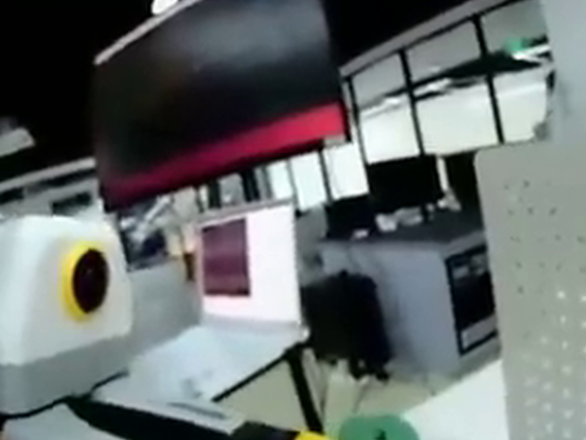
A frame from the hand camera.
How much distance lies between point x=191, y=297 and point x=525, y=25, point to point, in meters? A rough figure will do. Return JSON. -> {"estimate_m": 3.8}
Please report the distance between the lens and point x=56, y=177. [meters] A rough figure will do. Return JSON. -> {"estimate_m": 5.4}
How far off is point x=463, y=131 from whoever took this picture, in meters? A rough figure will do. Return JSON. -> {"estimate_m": 4.2}
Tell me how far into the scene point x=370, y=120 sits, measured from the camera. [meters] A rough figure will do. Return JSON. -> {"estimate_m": 5.4}
